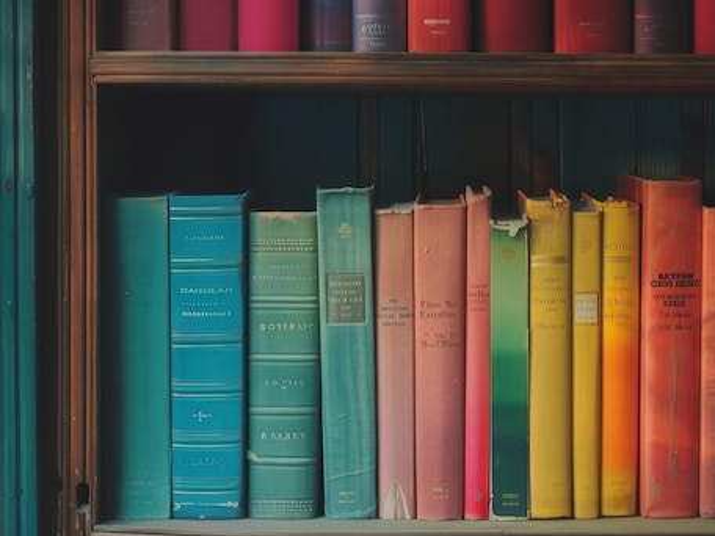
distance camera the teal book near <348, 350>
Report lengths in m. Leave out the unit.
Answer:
1.4
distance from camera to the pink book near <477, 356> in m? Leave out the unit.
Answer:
1.4
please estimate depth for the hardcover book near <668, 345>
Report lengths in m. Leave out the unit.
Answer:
1.4
